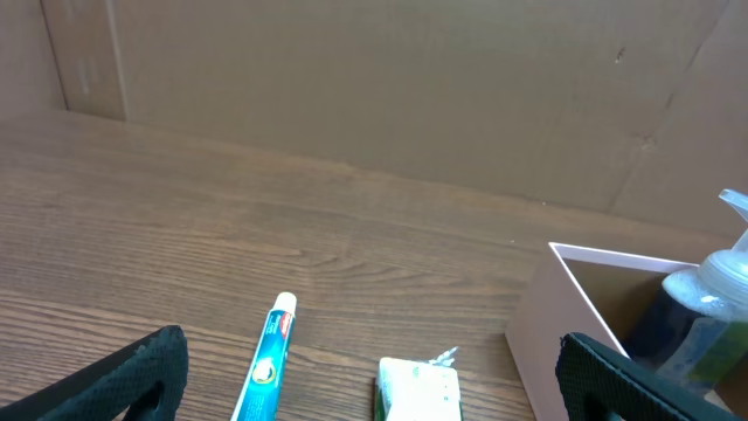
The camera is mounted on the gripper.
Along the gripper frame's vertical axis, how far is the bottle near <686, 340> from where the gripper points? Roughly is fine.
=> It's 14cm down.
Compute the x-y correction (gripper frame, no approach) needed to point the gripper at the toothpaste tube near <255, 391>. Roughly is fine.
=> The gripper should go 8cm left and 14cm down.
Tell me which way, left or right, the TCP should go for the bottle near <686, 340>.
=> Right, I think.
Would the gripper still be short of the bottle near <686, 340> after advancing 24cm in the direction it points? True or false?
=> false
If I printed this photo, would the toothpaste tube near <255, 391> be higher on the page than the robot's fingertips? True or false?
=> False.
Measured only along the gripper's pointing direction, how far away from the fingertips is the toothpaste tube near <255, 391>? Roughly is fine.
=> 10cm ahead.
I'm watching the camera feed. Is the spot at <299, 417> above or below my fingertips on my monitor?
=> In the picture, the spot at <299, 417> is below the fingertips.
